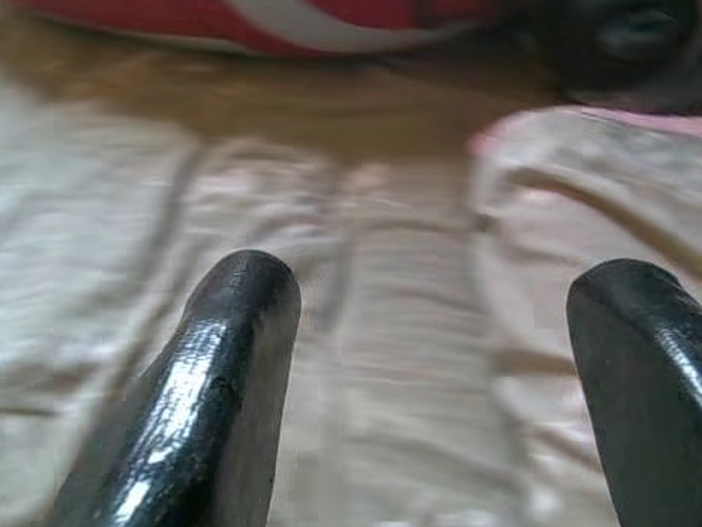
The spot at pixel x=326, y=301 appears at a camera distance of 49.0 cm.
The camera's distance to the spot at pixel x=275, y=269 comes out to 9.7 cm.
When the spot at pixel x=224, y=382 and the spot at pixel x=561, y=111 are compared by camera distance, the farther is the spot at pixel x=561, y=111.
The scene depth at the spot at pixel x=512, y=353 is 39.8 cm.
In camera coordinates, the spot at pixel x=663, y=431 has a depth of 7.0 cm.
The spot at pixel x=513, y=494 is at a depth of 38.0 cm.
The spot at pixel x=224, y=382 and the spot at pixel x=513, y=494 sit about 36.2 cm from each other.
